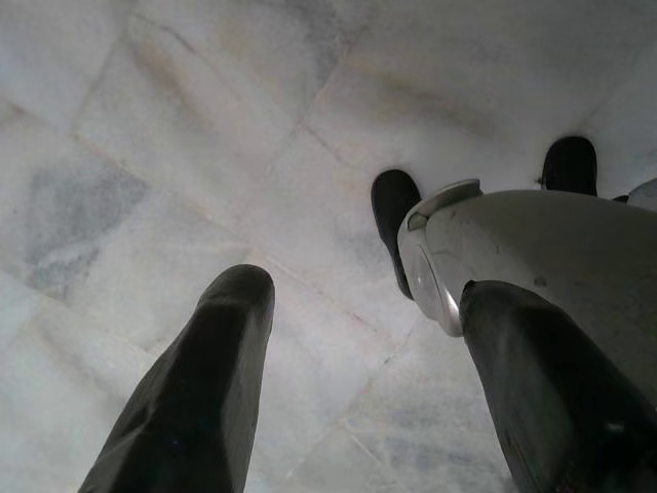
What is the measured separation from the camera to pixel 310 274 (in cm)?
63.7

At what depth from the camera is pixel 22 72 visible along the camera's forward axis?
600 millimetres

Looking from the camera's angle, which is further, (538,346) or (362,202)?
(362,202)

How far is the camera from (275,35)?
0.569 m

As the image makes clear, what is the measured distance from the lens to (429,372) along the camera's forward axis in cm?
65.5

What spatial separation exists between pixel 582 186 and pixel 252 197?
45.9 centimetres

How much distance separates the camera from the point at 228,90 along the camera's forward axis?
58.8 centimetres

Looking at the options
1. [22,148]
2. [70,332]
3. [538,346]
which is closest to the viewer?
[538,346]

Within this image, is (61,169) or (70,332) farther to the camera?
(70,332)

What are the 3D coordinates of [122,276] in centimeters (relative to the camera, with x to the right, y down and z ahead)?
(-33.0, 4.9, 65.8)

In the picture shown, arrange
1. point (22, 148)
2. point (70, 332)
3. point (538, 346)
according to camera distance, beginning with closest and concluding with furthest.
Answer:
point (538, 346) < point (22, 148) < point (70, 332)

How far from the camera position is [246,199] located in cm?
61.8

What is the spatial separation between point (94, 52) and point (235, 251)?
13.48 inches

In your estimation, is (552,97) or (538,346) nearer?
(538,346)

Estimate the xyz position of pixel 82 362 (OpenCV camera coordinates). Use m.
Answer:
(-0.417, 0.195, 0.696)

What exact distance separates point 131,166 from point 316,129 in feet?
0.920

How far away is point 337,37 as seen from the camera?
0.565 meters

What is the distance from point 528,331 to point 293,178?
55.5 centimetres

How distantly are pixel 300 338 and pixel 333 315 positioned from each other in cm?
6.4

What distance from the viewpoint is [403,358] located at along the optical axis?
25.71 inches

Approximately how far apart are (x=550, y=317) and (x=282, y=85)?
1.871 ft

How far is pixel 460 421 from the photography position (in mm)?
667

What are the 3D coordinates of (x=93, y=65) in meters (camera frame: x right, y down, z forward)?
(-0.339, -0.257, 0.592)
